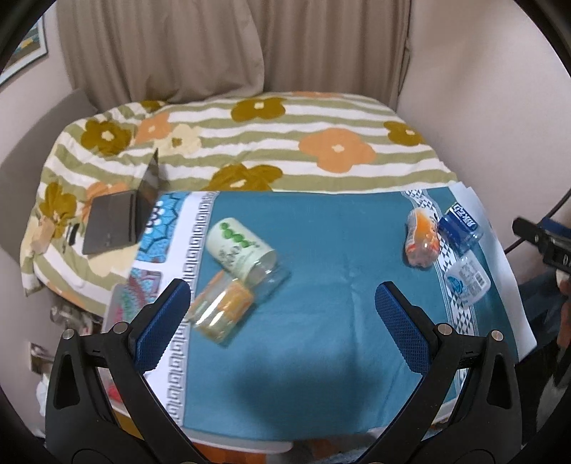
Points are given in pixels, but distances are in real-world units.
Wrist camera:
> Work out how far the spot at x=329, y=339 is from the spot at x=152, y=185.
0.778 m
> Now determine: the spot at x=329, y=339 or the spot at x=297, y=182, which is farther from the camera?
The spot at x=297, y=182
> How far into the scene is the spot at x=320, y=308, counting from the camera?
0.287 m
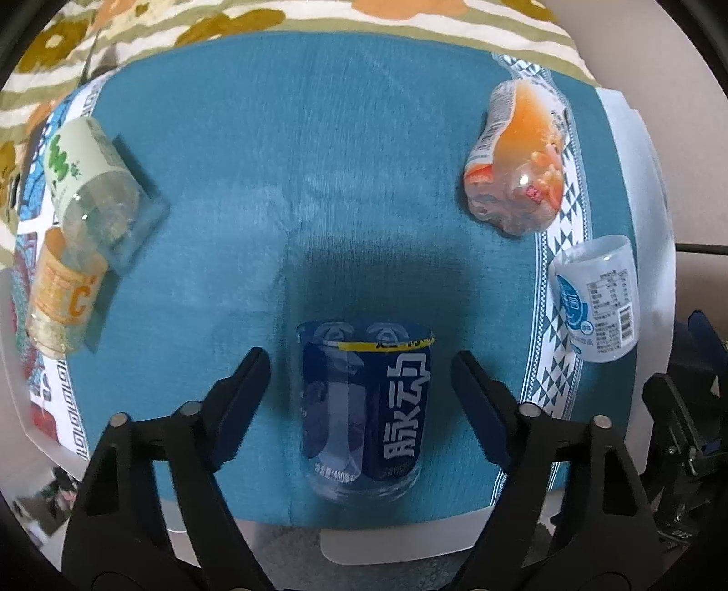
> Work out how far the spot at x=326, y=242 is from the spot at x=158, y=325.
0.130 m
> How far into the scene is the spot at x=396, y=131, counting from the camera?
0.166 m
